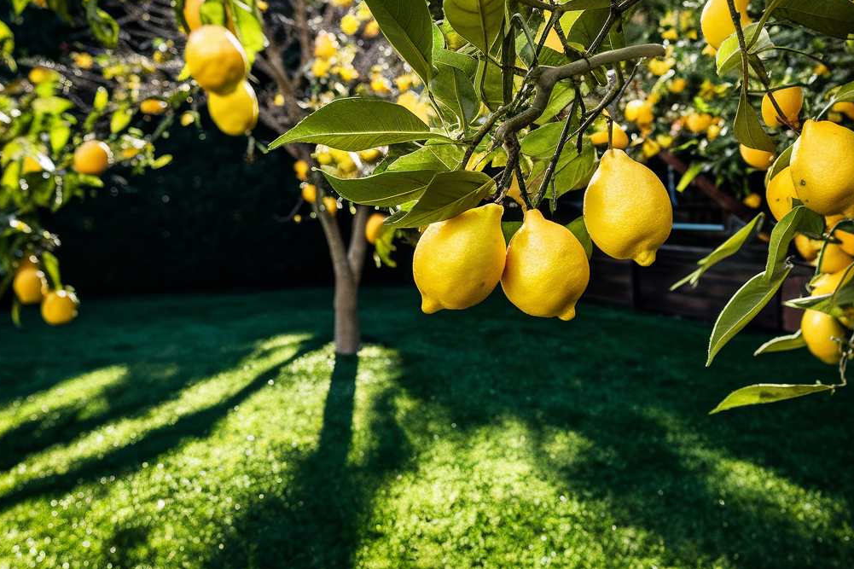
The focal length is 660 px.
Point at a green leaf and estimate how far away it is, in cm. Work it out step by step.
Position in the image: (358, 124)
Edge pixels: (268, 146), (449, 137)
Span in the image = √((449 - 268)² + (146 - 137)²) = 181 px
True span ≈ 11.4 cm
Depth = focal length × true span / span in the image = 660 × 11.4 / 181 = 41.6 cm
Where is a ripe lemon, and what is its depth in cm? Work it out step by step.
Position in the image: (626, 209)
Edge pixels: (610, 150), (643, 264)
Span in the image = √((643 - 610)² + (264 - 150)²) = 119 px
True span ≈ 8.7 cm
Depth = focal length × true span / span in the image = 660 × 8.7 / 119 = 48.3 cm
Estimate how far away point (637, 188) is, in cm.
47.4
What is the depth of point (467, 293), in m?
0.455
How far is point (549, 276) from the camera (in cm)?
46.1
